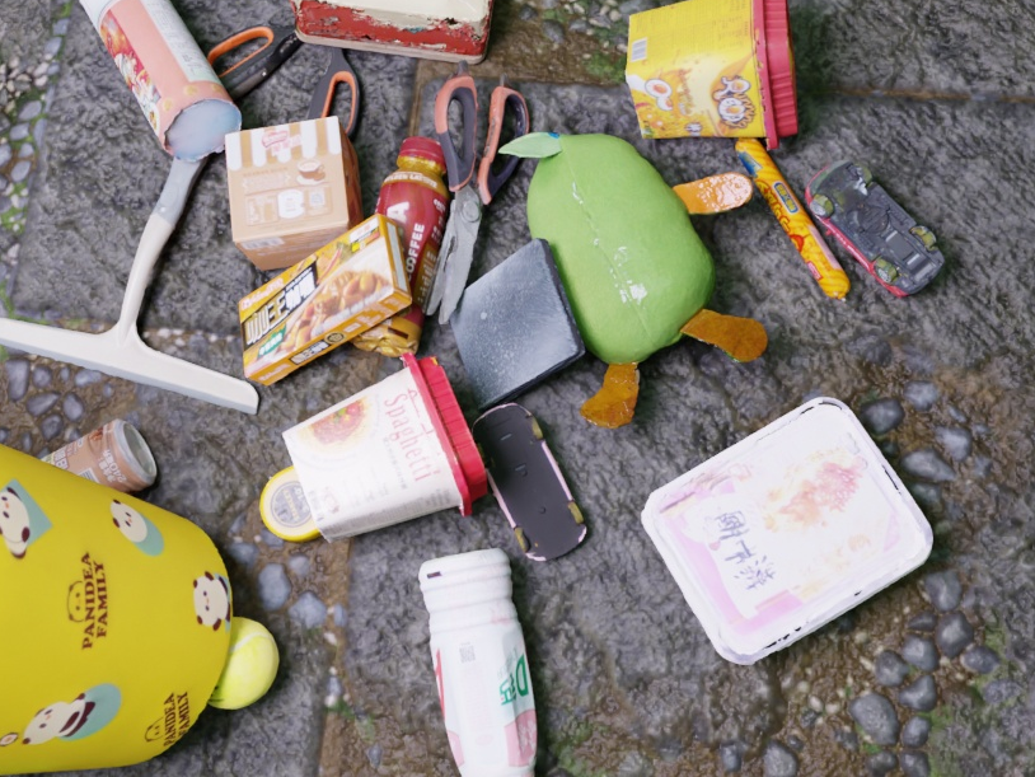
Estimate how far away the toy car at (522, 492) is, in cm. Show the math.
Opposite edges: (491, 408), (562, 556)
True size ≈ 12.5 cm
Size in the image = √((562 - 491)² + (556 - 408)²) = 164 px
Focal length ≈ 1170 px
Depth = focal length × true size / size in the image = 1170 × 12.5 / 164 = 89.2 cm
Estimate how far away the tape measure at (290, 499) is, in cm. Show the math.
Opposite edges: (278, 471), (306, 541)
True size ≈ 5.8 cm
Size in the image = √((306 - 278)² + (541 - 471)²) = 75 px
Depth = focal length × true size / size in the image = 1170 × 5.8 / 75 = 90.5 cm
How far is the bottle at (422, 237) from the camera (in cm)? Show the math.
Opposite edges: (426, 137), (387, 357)
True size ≈ 17.9 cm
Size in the image = √((426 - 387)² + (357 - 137)²) = 223 px
Depth = focal length × true size / size in the image = 1170 × 17.9 / 223 = 93.9 cm
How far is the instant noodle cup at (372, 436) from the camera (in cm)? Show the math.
Opposite edges: (298, 484), (466, 423)
True size ≈ 13.0 cm
Size in the image = √((466 - 298)² + (484 - 423)²) = 179 px
Depth = focal length × true size / size in the image = 1170 × 13.0 / 179 = 85.0 cm
